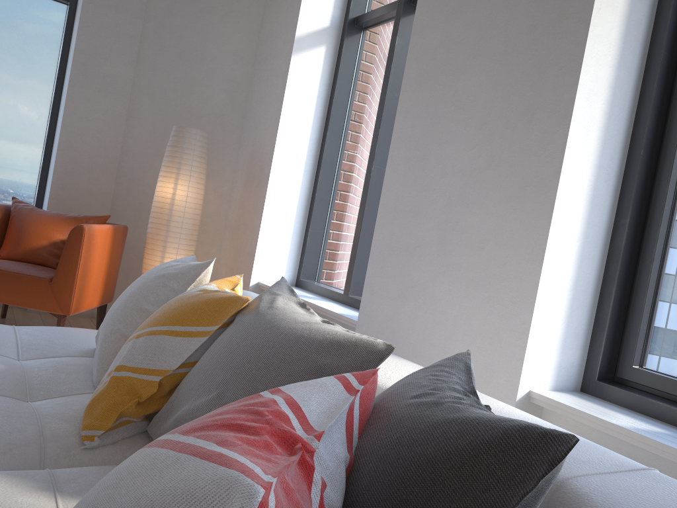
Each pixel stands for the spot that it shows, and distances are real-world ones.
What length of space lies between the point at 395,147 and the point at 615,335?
4.11 feet

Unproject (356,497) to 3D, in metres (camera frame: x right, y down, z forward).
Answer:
(0.02, 0.28, 0.67)

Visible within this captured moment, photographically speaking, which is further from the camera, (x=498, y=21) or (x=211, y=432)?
(x=498, y=21)

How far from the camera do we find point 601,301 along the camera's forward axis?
2.14 m

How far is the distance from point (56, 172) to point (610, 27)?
155 inches

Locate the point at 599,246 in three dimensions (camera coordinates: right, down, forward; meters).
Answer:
(0.95, -0.03, 2.12)

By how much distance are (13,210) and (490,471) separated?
403 cm

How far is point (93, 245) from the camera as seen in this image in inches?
139

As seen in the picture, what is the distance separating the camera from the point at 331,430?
705mm

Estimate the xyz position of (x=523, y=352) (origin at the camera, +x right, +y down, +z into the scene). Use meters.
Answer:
(0.63, 0.33, 1.99)

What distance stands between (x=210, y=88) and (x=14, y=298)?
82.4 inches

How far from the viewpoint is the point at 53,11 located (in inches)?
186

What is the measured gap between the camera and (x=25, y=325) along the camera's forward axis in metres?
4.06

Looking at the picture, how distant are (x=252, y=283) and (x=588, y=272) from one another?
235cm

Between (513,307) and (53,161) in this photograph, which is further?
(53,161)

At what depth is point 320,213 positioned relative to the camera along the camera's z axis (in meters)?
4.08

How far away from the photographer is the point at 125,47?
4598 mm

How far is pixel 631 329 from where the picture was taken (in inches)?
83.3

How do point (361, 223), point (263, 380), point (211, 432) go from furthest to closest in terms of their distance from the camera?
1. point (361, 223)
2. point (263, 380)
3. point (211, 432)

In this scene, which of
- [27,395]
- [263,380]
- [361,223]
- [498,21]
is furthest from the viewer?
[361,223]

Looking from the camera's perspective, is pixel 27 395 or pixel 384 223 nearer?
pixel 27 395

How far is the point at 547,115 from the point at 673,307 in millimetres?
804

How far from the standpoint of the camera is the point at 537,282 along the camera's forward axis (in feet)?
6.50
